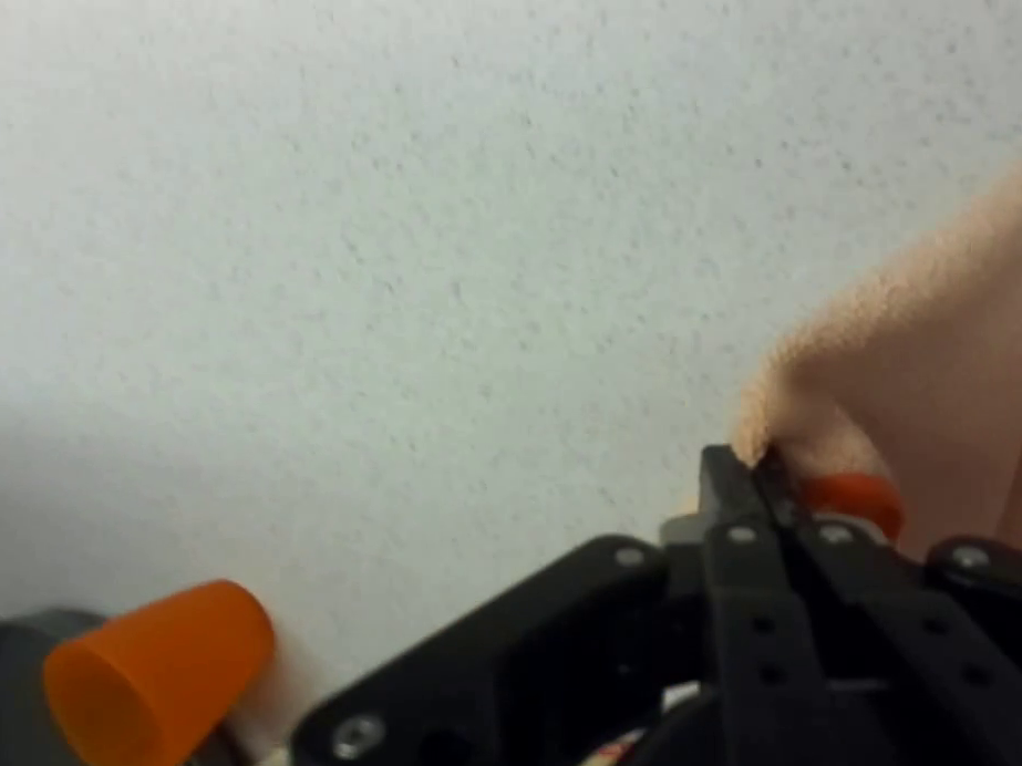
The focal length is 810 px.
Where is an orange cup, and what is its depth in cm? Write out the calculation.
Position in the image: (151, 676)
Endpoints: (106, 623), (217, 723)
Size in pixels = sqrt((217 - 106)**2 + (723 - 623)**2) = 149 px
Actual size ~ 6.9 cm
Depth = focal length * actual size / size in pixels = 810 * 6.9 / 149 = 37.5 cm
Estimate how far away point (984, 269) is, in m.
0.21
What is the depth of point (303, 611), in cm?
41.2
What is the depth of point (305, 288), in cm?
34.4
